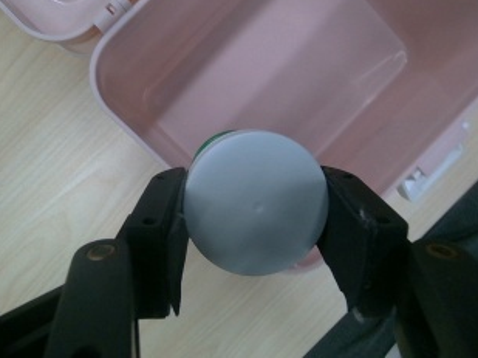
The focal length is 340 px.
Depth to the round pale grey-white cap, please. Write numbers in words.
Four inches.

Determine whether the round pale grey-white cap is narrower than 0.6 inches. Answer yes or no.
No.

